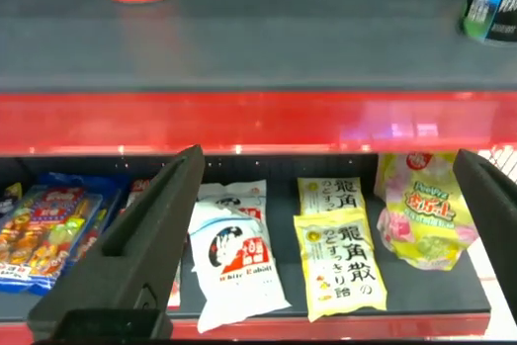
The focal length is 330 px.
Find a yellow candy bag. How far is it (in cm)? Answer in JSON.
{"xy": [345, 289], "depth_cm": 48.8}
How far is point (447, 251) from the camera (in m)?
0.504
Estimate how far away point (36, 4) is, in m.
0.321
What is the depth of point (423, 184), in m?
0.475
